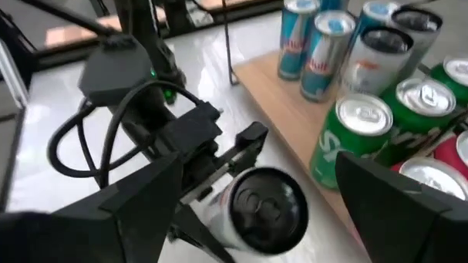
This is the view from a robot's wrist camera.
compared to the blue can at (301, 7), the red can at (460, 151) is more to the right in this shot.
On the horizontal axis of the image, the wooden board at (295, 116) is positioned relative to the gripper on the right.
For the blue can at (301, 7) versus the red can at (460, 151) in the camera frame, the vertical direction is up.
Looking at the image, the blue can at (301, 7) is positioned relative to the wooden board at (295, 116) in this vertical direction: up.
